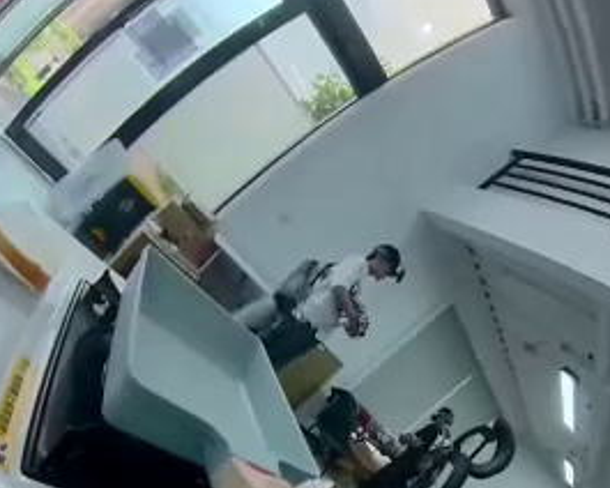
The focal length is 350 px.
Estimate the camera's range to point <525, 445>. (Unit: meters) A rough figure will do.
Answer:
about 4.32 meters
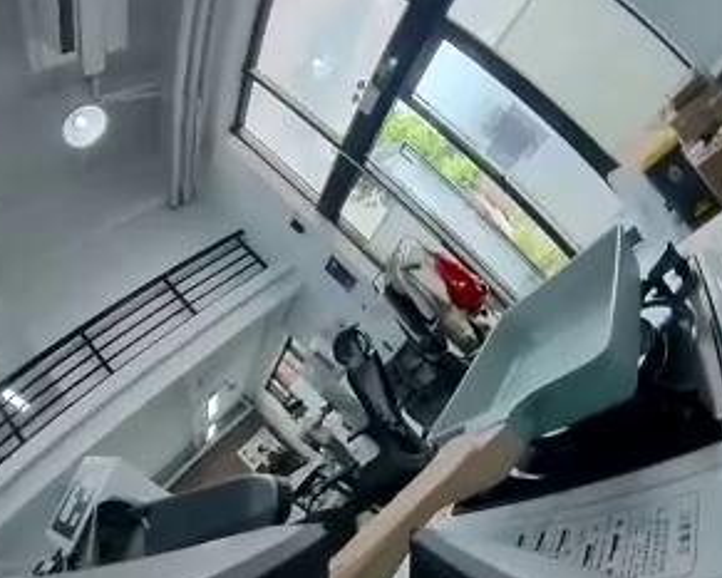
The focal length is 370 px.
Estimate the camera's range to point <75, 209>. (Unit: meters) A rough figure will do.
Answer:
about 4.74 meters
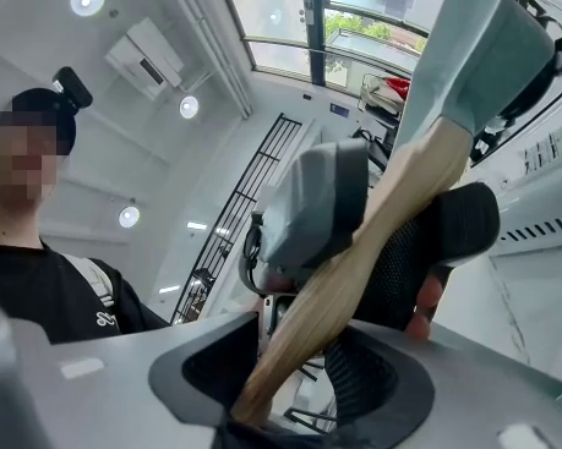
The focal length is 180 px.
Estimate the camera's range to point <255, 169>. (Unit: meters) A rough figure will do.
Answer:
about 5.01 meters
